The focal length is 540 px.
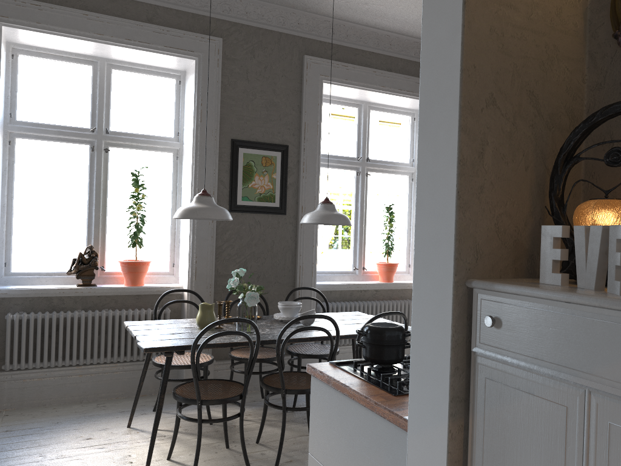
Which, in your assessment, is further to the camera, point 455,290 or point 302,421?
point 302,421

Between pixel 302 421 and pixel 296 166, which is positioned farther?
pixel 296 166

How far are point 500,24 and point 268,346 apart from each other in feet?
12.4

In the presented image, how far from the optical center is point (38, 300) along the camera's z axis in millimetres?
4084

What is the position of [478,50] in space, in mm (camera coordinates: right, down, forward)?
(370, -465, 1370)

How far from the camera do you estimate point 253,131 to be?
4.62m

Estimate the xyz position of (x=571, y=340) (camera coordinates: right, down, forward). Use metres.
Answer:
(0.48, 0.22, 1.08)

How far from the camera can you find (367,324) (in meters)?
2.16

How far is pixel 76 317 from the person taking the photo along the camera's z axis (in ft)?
13.5

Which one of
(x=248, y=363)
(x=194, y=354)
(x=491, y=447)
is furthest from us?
(x=248, y=363)

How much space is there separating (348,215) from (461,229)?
824cm

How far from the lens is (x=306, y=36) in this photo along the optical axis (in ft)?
15.8

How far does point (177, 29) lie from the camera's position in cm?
428

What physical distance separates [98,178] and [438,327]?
149 inches

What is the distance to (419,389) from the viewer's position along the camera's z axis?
4.79 feet

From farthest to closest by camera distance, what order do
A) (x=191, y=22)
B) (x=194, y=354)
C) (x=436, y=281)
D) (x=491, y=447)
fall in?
(x=191, y=22) > (x=194, y=354) > (x=436, y=281) > (x=491, y=447)

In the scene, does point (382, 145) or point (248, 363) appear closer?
point (248, 363)

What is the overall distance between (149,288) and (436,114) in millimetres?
3551

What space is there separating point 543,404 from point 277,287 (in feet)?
12.2

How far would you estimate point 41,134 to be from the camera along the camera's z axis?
4211 mm

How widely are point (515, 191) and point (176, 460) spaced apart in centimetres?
272

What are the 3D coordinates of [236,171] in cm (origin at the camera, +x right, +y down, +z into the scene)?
(-83, -52, 455)

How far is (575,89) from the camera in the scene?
154cm
